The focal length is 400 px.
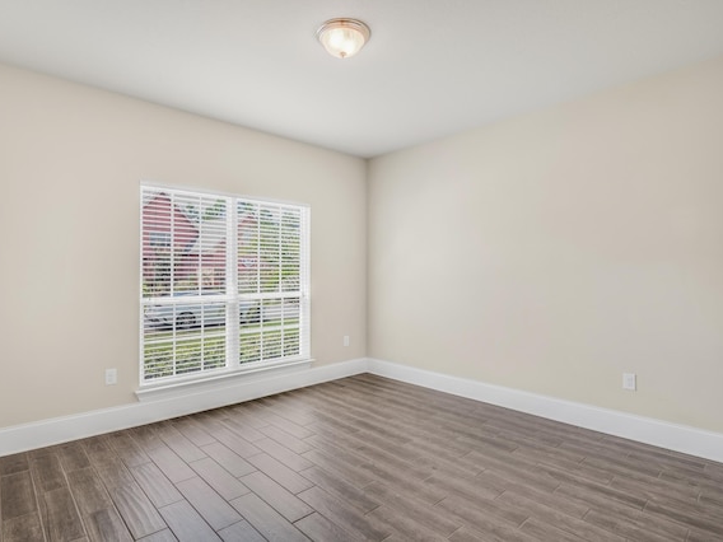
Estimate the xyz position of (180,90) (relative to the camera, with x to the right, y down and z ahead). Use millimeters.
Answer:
(-1483, -1471, 3217)

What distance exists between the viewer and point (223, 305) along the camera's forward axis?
3898 mm

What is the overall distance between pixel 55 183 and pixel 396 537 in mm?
3326

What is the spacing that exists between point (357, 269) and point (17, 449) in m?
3.62

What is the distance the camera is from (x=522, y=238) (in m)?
3.79

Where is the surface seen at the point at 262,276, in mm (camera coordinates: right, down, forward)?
(-1055, 61, 4227)

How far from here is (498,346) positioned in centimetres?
394

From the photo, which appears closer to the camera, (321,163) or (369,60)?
(369,60)

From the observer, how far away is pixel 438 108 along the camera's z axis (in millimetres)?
3624

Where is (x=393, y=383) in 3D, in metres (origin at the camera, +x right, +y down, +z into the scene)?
(0.38, 1.32, 4.67)

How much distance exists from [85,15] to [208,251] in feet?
6.56

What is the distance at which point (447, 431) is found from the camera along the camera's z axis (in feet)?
10.6

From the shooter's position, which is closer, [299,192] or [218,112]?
[218,112]

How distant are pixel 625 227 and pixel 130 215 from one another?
13.2ft

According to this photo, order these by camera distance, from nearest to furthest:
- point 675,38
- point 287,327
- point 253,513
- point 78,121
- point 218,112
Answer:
1. point 253,513
2. point 675,38
3. point 78,121
4. point 218,112
5. point 287,327

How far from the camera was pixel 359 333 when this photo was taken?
17.0 feet

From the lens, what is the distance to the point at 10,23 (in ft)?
7.64

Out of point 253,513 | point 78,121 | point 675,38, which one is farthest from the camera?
point 78,121

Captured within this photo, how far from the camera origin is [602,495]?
232 centimetres

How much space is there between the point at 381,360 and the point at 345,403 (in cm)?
123

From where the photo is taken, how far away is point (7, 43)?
253 centimetres

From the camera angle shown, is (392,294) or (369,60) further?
(392,294)

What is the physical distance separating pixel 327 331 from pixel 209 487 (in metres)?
2.56
